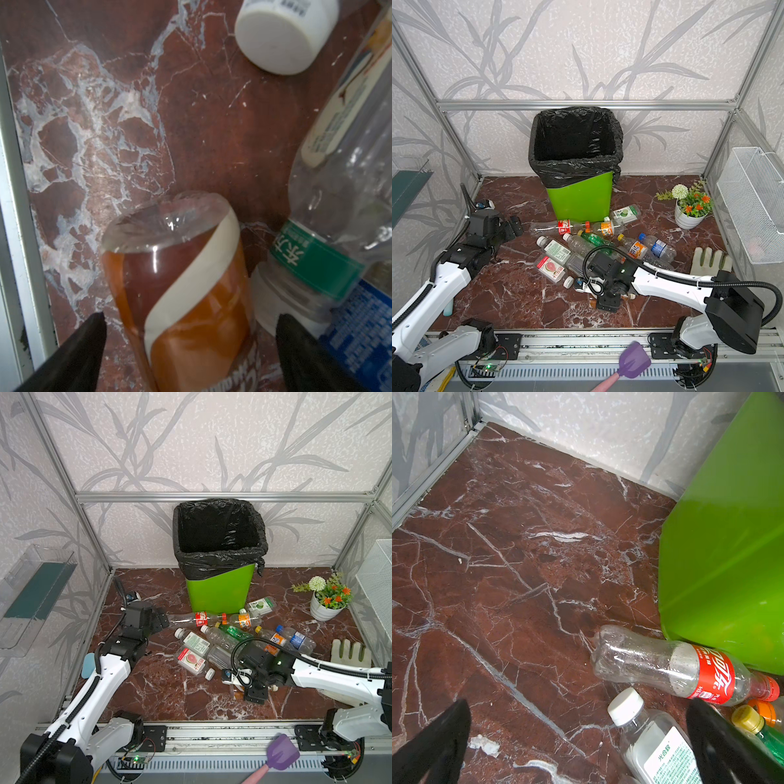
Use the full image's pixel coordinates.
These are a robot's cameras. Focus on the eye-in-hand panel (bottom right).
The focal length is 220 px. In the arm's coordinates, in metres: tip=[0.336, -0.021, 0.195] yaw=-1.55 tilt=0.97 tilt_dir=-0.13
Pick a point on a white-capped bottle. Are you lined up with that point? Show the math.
White-capped bottle: pixel (649, 745)
Where the gripper would land if lowered straight down: (541, 713)
Error right in the image ≈ 0.110 m
Error up in the image ≈ -0.027 m
Image right, in the arm's axes = (cos(yaw), sin(yaw)) = (cos(-1.55), sin(-1.55)) = (0.021, -1.000)
Image up, in the arm's axes = (-sin(yaw), cos(yaw)) = (1.000, 0.021)
Move = error right × image right + error up × image up = 0.110 × (0.021, -1.000) + (-0.027) × (1.000, 0.021) = (-0.025, -0.111) m
New position = tip + move = (0.336, -0.021) + (-0.025, -0.111) = (0.311, -0.132) m
Distance to move = √((-0.025)² + (-0.111)²) = 0.114 m
Lined up (within 0.02 m)? 0.114 ≥ 0.02, so no
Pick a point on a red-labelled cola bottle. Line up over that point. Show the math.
Red-labelled cola bottle: pixel (673, 670)
Where the gripper would land if lowered straight down: (541, 713)
Error right in the image ≈ 0.144 m
Error up in the image ≈ 0.040 m
Image right, in the arm's axes = (cos(yaw), sin(yaw)) = (cos(-1.55), sin(-1.55)) = (0.021, -1.000)
Image up, in the arm's axes = (-sin(yaw), cos(yaw)) = (1.000, 0.021)
Move = error right × image right + error up × image up = 0.144 × (0.021, -1.000) + 0.040 × (1.000, 0.021) = (0.043, -0.143) m
New position = tip + move = (0.336, -0.021) + (0.043, -0.143) = (0.379, -0.164) m
Distance to move = √(0.043² + (-0.143)²) = 0.149 m
Already lined up (within 0.02 m)? 0.149 ≥ 0.02, so no
